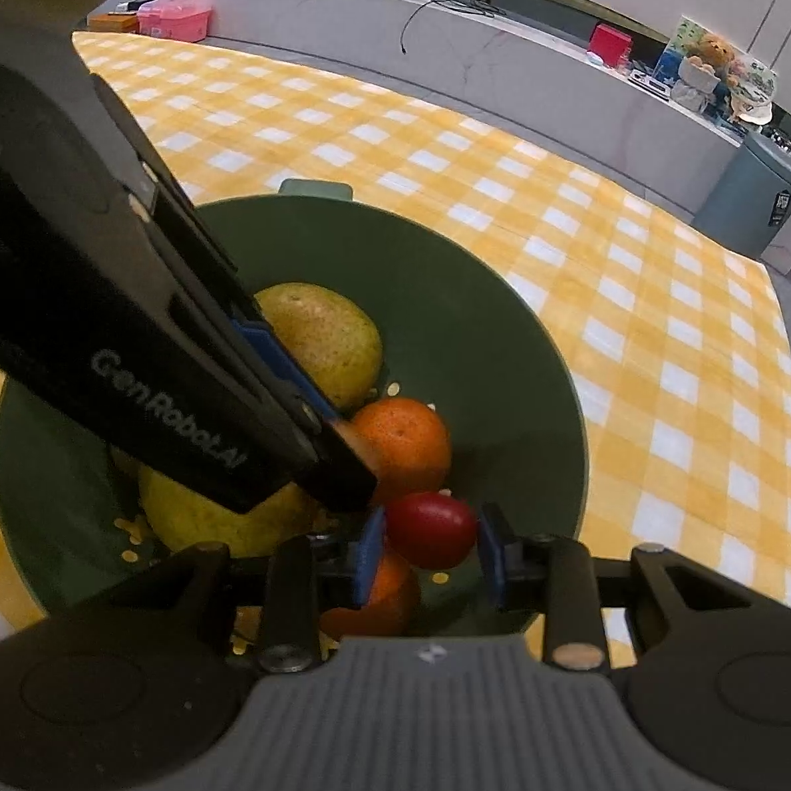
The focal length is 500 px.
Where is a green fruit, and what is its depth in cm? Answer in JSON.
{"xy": [327, 334], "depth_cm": 18.6}
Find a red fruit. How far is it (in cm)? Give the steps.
Position in the image: (431, 529)
Endpoints: (431, 492), (431, 569)
Span in pixels = 569 - 492 = 77 px
True span ~ 2.4 cm
Depth = focal length * true span / span in pixels = 500 * 2.4 / 77 = 15.6 cm
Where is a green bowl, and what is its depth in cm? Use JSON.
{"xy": [468, 348], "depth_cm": 20.7}
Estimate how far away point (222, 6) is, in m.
1.44
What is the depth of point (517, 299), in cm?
18.6
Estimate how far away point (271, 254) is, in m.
0.21
